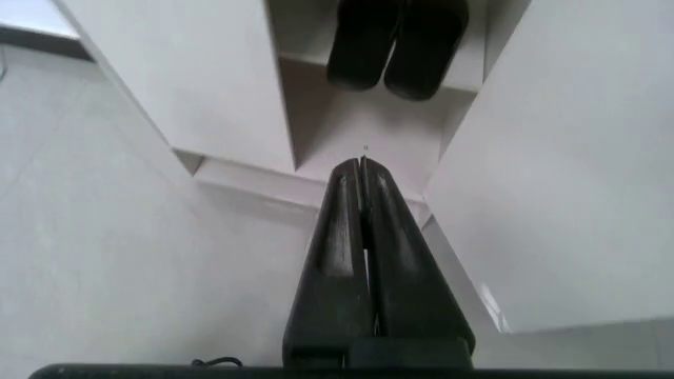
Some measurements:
Query: Tell me the distance between the camera and the spot at pixel (417, 40). Answer in cm.
Result: Seen from the camera, the spot at pixel (417, 40) lies at a depth of 47.3 centimetres.
Query: Straight-line distance, the spot at pixel (43, 117) to the spot at pixel (159, 277)? Answer in cm.
Result: The direct distance between the spot at pixel (43, 117) and the spot at pixel (159, 277) works out to 56.7 centimetres.
Query: Estimate how far from the lens the spot at pixel (159, 277) is. Answer in cm.
Result: The depth of the spot at pixel (159, 277) is 73.6 centimetres.
Query: the depth at the spot at pixel (372, 63)? Answer in cm.
Result: The camera depth at the spot at pixel (372, 63) is 46.7 centimetres.
Query: i need the depth for the spot at pixel (137, 343)
Answer in cm.
Result: Looking through the camera, the spot at pixel (137, 343) is about 69.2 centimetres away.
Query: depth of the spot at pixel (293, 186)
Answer in cm.
Result: The spot at pixel (293, 186) lies at roughly 78.7 centimetres from the camera.
Query: how far is it the spot at pixel (372, 63) to the spot at pixel (137, 343)
Answer in cm.
Result: The spot at pixel (137, 343) lies at a distance from the spot at pixel (372, 63) of about 69.3 centimetres.
Query: Quick check: how far is the spot at pixel (122, 218) from the spot at pixel (417, 40)? Answer in cm.
Result: The vector from the spot at pixel (122, 218) to the spot at pixel (417, 40) has a length of 72.3 centimetres.
